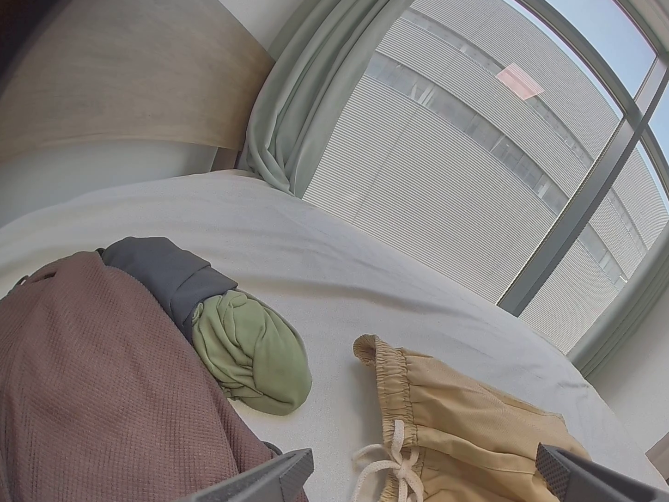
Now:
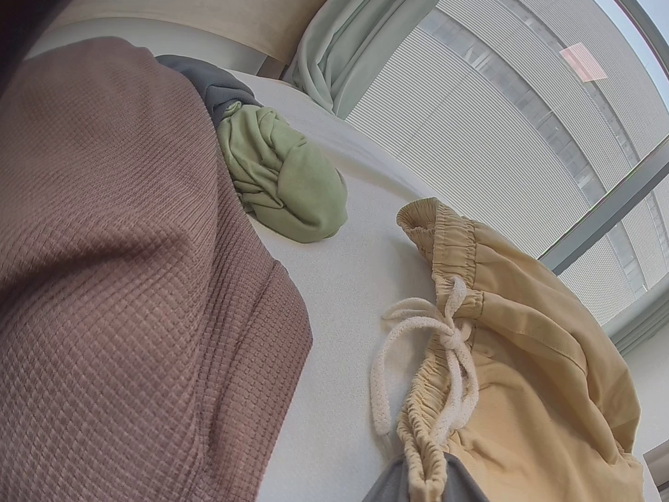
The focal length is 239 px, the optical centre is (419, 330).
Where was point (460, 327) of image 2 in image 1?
[408, 456]
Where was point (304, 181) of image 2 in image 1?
[271, 373]
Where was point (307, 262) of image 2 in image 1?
[291, 434]
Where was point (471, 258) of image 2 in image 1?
[407, 399]
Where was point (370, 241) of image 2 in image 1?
[336, 381]
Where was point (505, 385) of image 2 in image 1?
[450, 490]
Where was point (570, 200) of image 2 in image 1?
[534, 215]
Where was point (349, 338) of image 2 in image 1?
[332, 487]
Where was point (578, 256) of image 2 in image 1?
[552, 266]
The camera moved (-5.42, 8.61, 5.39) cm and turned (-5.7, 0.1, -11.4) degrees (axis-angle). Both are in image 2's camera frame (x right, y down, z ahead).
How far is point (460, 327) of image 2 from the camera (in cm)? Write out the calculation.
In image 1: (408, 456)
Lens distortion: too large to triangulate
Depth ~ 14.7 cm
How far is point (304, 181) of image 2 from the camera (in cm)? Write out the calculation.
In image 1: (271, 373)
Lens distortion: too large to triangulate
Depth ~ 12.7 cm
